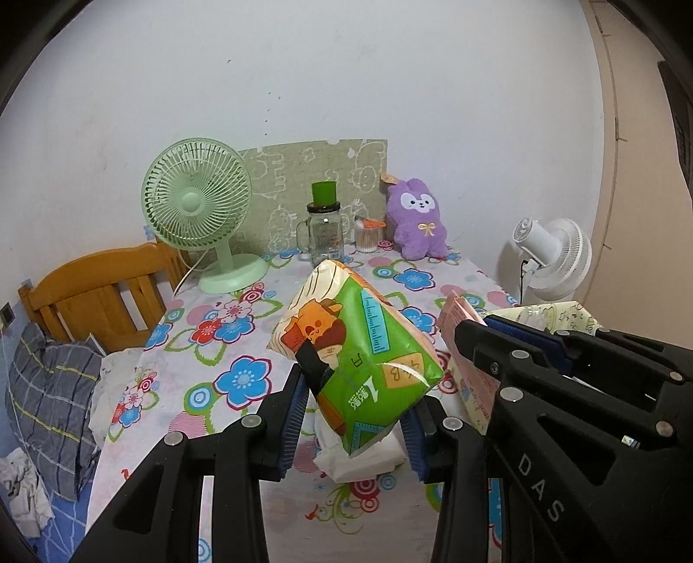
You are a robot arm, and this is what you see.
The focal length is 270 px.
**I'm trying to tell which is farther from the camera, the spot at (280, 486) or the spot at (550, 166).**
the spot at (550, 166)

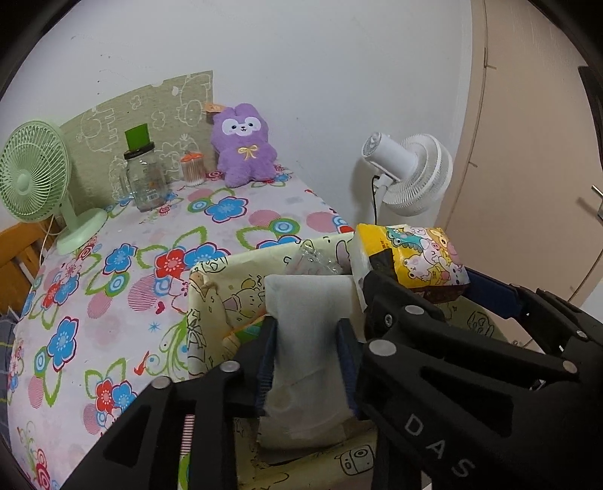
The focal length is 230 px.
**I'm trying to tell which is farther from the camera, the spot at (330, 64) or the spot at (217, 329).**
the spot at (330, 64)

